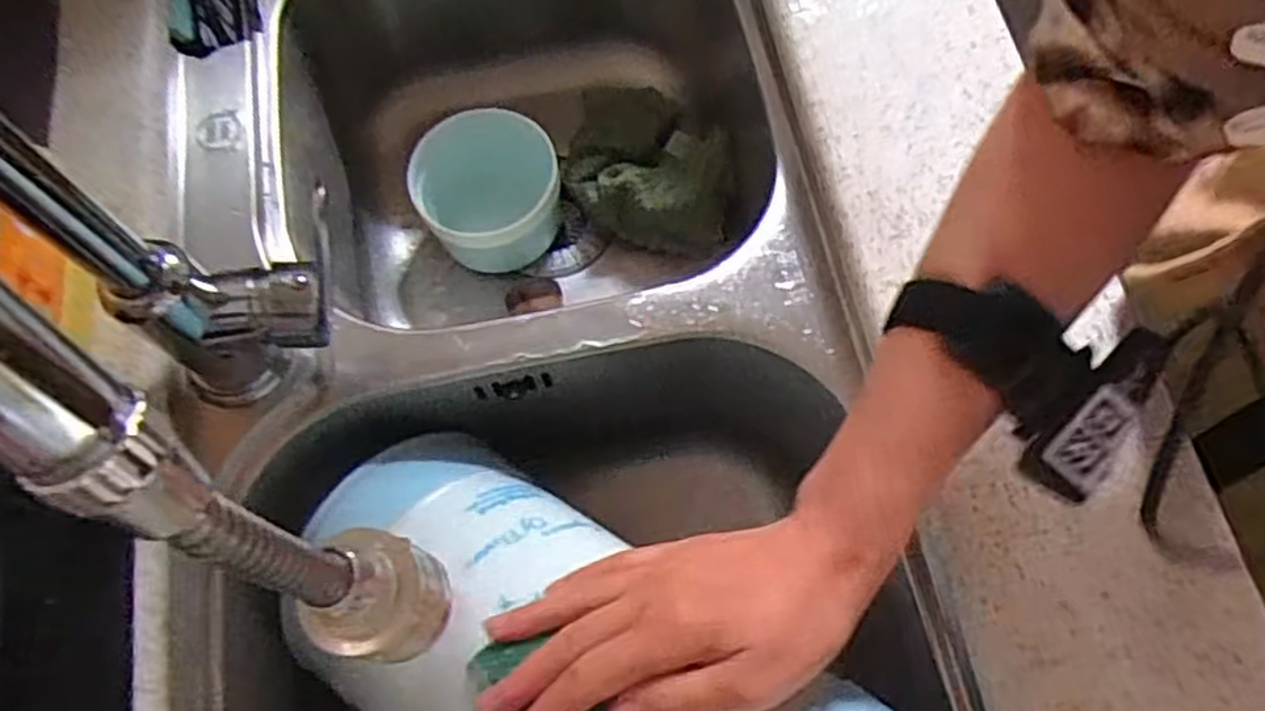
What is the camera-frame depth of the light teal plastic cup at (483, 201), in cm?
63.8
